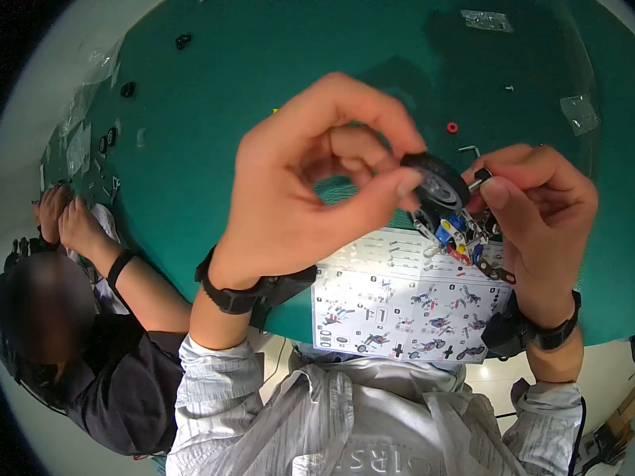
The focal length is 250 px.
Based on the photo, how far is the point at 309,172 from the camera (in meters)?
0.15

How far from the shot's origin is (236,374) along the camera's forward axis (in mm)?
264

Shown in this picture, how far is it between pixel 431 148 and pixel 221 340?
1.002 ft

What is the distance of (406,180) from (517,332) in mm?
182

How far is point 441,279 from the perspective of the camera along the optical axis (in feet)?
0.74

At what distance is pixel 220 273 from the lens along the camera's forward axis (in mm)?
170

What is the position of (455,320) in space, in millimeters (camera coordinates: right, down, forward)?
(154, 93, 233)

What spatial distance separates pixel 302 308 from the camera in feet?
0.96

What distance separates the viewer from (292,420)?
0.865ft

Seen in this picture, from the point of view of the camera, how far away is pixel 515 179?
0.09 m

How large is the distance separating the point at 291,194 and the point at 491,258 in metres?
0.15

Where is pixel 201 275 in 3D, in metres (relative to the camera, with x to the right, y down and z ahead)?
(-0.096, 0.029, 0.183)

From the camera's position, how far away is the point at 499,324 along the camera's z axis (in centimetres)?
16.3

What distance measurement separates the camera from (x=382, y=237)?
0.23 m

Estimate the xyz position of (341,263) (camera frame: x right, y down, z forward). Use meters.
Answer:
(0.025, 0.026, 0.255)
